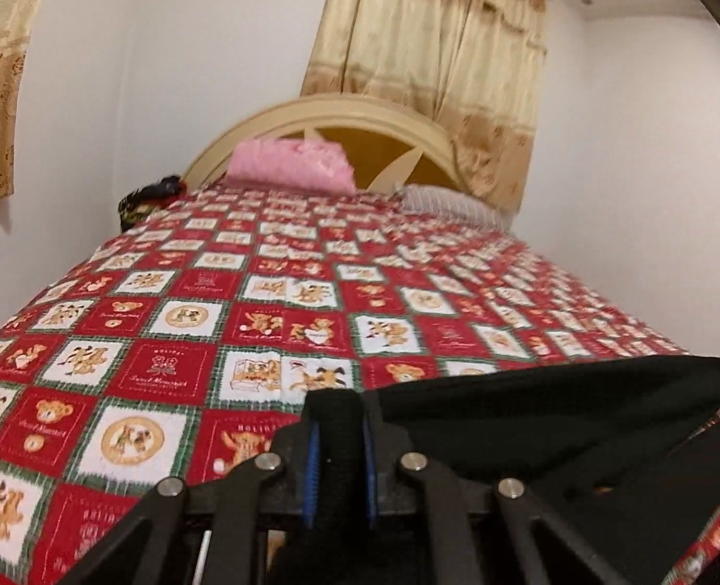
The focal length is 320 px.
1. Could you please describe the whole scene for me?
The photo shows a bedroom with a large bed covered in a red, white and green patchwork-patterned cover with teddy bear pictures. Two pillows rest near a curved headboard, with patterned curtains and pale walls behind. In the foreground, a black gripper is holding a piece of black fabric.
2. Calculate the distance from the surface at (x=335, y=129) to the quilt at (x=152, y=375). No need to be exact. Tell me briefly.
1621 mm
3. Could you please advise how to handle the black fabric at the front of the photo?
Keep a firm but gentle grip on the fabric and move it slowly so that it doesn't slip or snag.
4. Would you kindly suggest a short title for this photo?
A gripper lifting dark cloth in a bedroom.
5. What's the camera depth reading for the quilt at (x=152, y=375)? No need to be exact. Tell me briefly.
It's 247 mm away.
